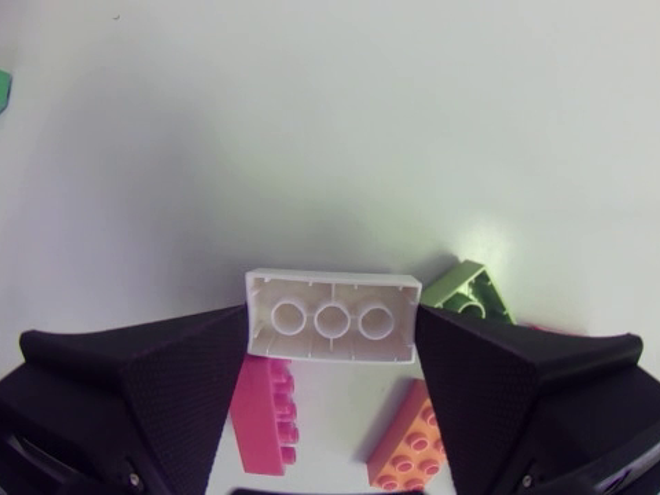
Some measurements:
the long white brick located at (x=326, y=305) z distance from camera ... 11.9 centimeters.
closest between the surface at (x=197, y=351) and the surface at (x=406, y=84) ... The surface at (x=197, y=351).
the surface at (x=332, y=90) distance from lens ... 12.7 centimeters.
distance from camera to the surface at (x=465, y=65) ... 12.4 centimeters.
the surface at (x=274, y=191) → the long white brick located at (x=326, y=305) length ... 5.3 centimeters.
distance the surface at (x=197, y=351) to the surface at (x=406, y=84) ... 13.4 centimeters.
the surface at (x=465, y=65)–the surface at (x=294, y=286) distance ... 13.1 centimeters.
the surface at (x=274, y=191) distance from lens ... 13.2 centimeters.
